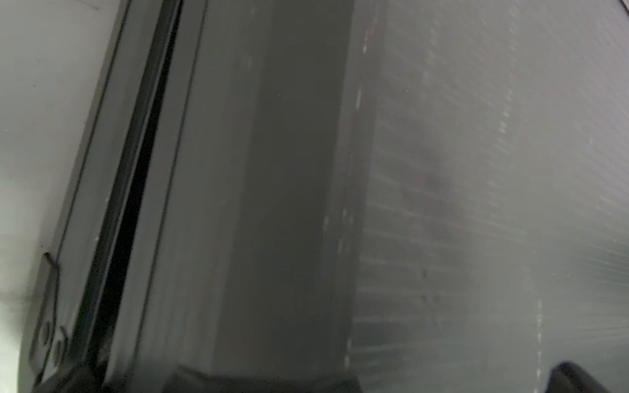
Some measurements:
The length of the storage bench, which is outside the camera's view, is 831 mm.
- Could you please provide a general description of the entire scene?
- The image is a dim, close view of smooth grey surfaces, with a narrow dark gap running between them on the left. The right side is lighter and marked with faint streaks and specks. Small metal fittings appear at the lower left, and dark shapes that are probably parts of the gripper intrude along the bottom edge.
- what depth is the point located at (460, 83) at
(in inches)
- 5.0 inches
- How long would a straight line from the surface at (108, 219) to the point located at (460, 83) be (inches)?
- 3.9 inches
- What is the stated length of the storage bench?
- 831 mm
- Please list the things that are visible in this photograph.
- Grey panels, a dark gap, small metal fittings, dark gripper parts
